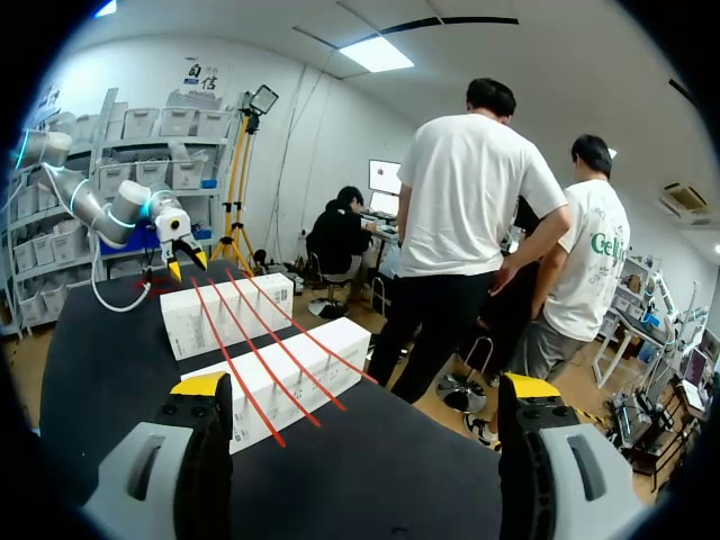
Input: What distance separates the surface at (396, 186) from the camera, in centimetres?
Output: 242.0cm.
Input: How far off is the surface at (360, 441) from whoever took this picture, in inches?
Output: 11.1in.
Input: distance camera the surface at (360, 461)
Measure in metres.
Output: 0.248m.
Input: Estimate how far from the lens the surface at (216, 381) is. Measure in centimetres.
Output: 7.3cm.
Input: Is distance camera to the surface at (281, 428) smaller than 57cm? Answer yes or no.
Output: Yes.
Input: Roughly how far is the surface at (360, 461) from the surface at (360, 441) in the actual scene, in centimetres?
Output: 3.6cm.
